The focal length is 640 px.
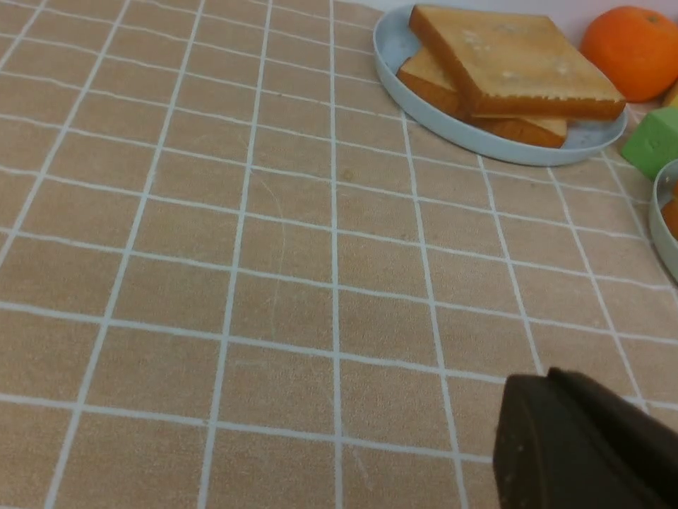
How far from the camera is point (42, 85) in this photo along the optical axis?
333 mm

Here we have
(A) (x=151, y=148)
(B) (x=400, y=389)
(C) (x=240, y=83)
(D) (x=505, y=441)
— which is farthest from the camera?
(C) (x=240, y=83)

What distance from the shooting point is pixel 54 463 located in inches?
7.73

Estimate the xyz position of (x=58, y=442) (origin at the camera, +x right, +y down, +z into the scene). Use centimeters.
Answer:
(-9.1, 6.1, 20.1)

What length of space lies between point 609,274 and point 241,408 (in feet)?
0.71

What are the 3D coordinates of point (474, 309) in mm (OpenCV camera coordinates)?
(62, 25, 299)

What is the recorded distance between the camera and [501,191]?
1.230ft

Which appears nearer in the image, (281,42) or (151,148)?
(151,148)

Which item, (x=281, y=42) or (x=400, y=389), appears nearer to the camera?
(x=400, y=389)

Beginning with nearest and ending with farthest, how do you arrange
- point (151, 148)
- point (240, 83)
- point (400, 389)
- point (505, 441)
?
point (505, 441) → point (400, 389) → point (151, 148) → point (240, 83)

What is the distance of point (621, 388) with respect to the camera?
288mm

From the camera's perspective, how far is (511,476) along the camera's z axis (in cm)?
10.6

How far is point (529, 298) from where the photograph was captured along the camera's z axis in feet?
1.03

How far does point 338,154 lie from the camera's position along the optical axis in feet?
1.18

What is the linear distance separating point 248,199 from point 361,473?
14.6cm

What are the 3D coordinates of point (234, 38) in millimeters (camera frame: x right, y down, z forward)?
(-70, -144, 425)

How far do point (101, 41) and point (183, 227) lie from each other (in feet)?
0.55

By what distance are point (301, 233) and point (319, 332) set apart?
5.9 centimetres

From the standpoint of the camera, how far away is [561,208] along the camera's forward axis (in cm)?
37.9

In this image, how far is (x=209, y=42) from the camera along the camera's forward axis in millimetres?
413

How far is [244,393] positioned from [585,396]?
0.15m

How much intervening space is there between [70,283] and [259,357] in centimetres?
8.0

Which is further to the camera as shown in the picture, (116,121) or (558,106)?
(558,106)
